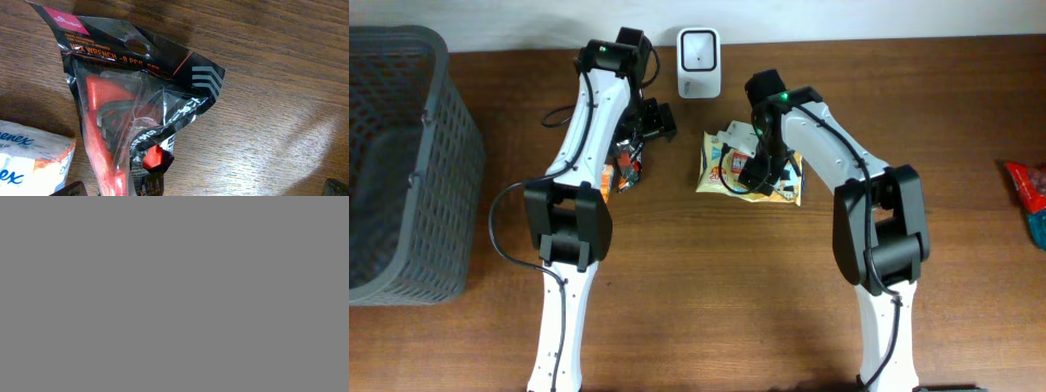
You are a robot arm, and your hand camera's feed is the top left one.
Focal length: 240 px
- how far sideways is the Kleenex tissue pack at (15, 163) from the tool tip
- 9.1 cm left.
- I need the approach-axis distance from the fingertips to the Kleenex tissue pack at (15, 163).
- Approx. 1.9 cm.
